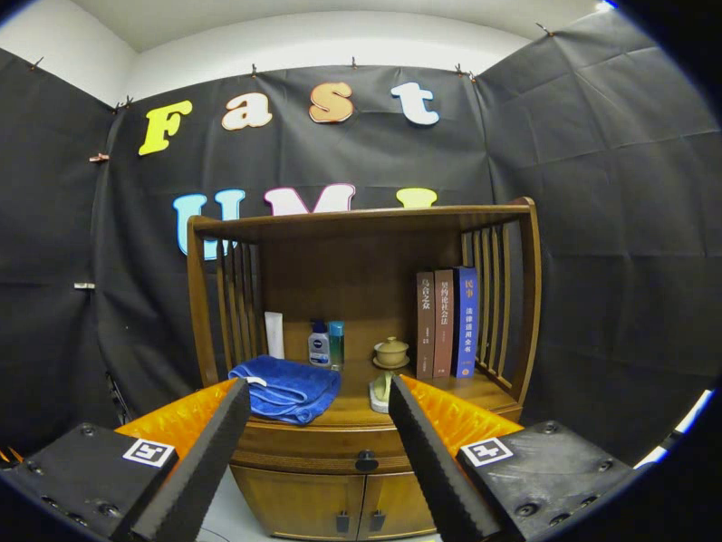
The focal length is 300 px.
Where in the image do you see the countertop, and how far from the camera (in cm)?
(361,410), 48.7 cm

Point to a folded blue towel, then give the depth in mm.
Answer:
(287, 389), 466 mm

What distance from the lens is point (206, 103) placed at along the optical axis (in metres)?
1.09

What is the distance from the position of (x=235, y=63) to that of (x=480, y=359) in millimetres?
1864

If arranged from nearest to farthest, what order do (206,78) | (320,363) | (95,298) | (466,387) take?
1. (466,387)
2. (320,363)
3. (95,298)
4. (206,78)

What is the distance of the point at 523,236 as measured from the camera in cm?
45.3

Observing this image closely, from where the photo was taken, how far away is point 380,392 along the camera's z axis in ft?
1.67

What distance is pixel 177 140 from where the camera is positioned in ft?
3.50

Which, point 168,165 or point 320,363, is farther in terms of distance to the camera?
point 168,165

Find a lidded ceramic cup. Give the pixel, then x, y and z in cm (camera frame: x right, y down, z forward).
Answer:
(390, 352), at (7.5, 22.1, 68.3)

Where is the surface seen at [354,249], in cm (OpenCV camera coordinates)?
(-1.6, -6.3, 77.0)

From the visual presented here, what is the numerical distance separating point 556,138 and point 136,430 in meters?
1.33

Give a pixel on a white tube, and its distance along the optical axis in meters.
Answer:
(274, 334), 0.695 meters

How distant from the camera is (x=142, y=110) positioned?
3.398 feet

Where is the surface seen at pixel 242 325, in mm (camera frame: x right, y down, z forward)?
(-261, 143, 614)

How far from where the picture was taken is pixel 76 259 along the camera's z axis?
0.85 meters

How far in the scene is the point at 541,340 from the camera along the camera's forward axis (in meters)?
0.96

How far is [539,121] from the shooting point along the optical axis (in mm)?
914

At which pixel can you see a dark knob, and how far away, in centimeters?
(367, 461), 41.0 centimeters

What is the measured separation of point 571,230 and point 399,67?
3.953ft

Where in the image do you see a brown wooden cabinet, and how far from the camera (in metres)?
(361,305), 0.772 metres

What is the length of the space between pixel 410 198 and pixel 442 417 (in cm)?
112.7

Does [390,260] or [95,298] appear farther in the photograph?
[95,298]
